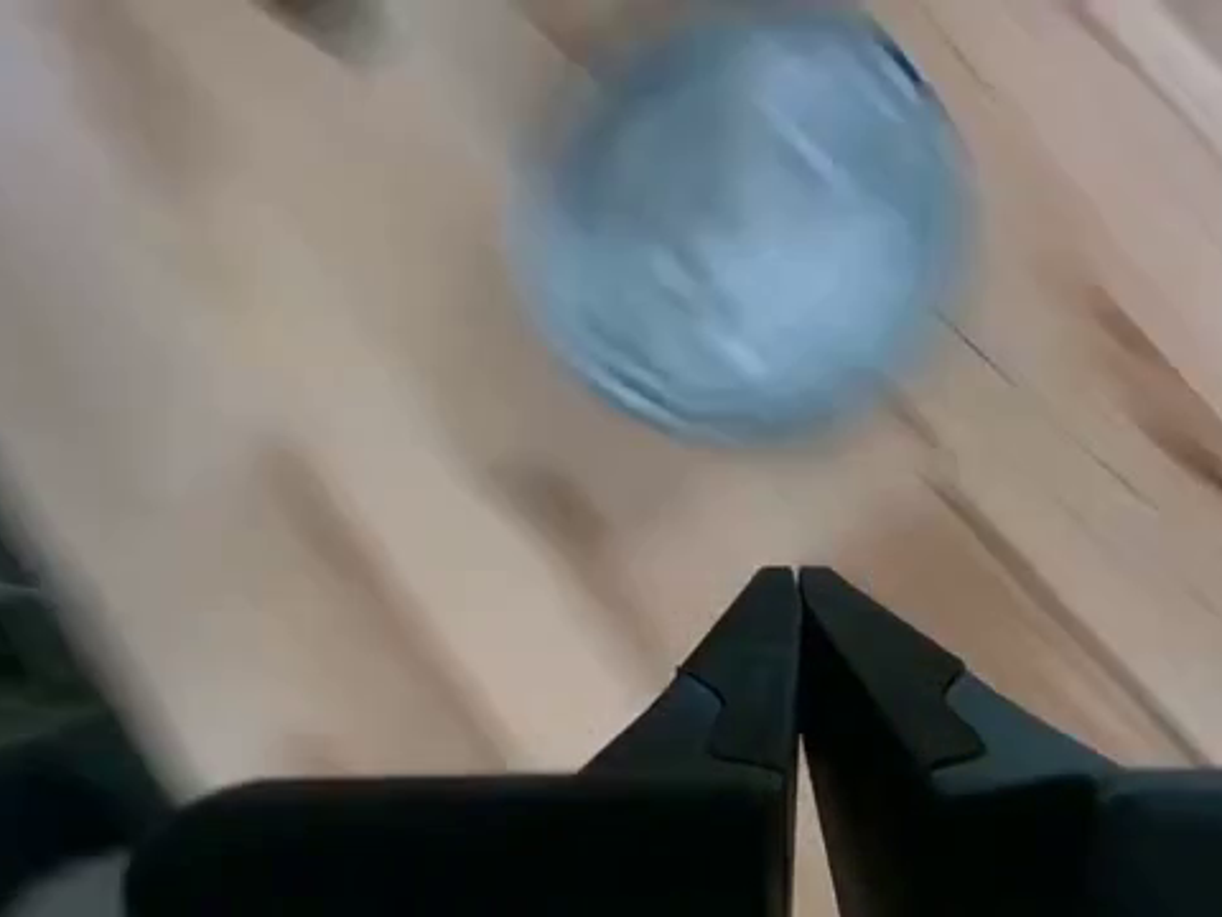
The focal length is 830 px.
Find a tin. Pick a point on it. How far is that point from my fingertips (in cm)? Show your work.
Where the fingertips would meet: pixel (802, 603), depth ≈ 10.9 cm
Tin: pixel (749, 230), depth ≈ 18.7 cm
Ahead = object depth − fingertip depth = 18.7 − 10.9 = 7.8 cm
Right of the fingertips ≈ -0.4 cm
Down from the fingertips ≈ -7.1 cm
Total distance = √(ahead² + right² + down²) = √(7.8² + (-0.4)² + (-7.1)²) = 10.6 cm
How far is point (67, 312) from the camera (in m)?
0.24
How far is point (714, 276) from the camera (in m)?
0.19
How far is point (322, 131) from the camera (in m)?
0.22
